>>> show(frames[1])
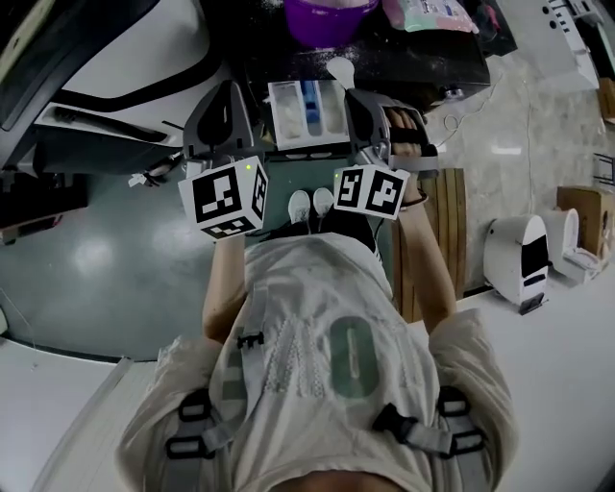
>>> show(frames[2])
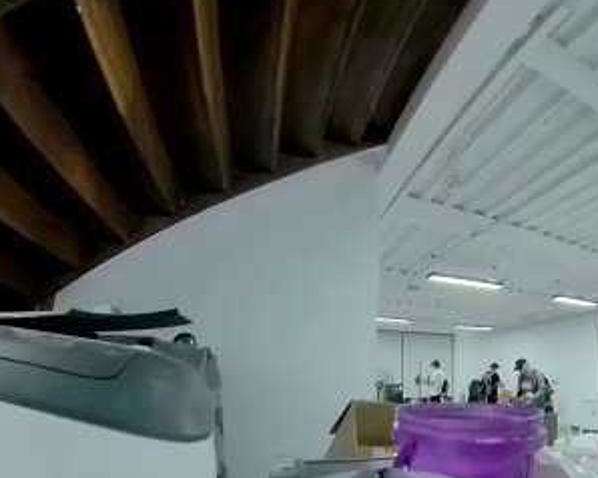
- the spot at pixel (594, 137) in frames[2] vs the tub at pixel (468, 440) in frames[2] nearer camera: tub at pixel (468, 440) in frames[2]
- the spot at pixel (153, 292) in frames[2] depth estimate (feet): 5.0
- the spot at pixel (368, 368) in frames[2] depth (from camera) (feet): 5.4
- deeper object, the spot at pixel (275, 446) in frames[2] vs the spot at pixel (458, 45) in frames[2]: spot at pixel (275, 446) in frames[2]
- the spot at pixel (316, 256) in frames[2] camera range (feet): 5.7
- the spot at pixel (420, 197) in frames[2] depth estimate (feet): 8.6
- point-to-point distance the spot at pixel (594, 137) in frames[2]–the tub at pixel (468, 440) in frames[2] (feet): 7.9
